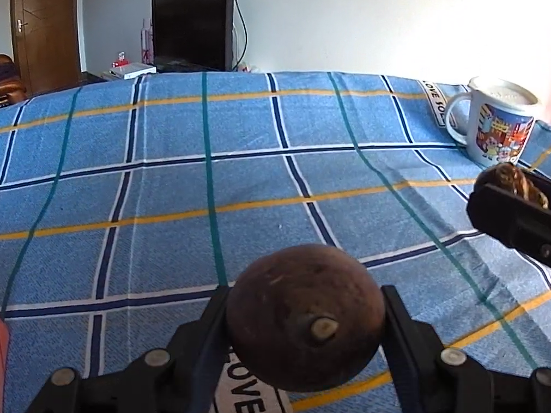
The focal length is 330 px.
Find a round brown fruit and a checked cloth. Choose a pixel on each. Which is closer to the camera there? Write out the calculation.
Round brown fruit: at (307, 316), depth ≈ 8.3 cm
Checked cloth: at (151, 185), depth ≈ 26.6 cm
Compare the depths: 8.3 < 26.6
Answer: round brown fruit
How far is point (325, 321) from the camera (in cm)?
8.3
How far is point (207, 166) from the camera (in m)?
0.296
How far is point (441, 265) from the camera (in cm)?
21.6
